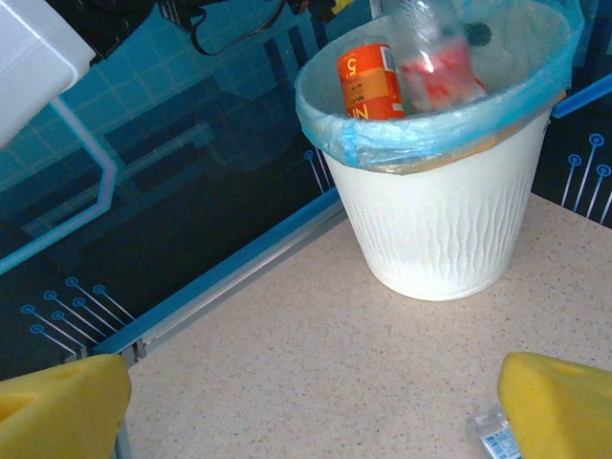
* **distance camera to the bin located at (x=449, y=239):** 16.1 inches
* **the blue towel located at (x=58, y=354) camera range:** No blue towel visible
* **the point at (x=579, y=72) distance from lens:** 17.2 inches
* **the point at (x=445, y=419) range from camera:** 16.3 inches
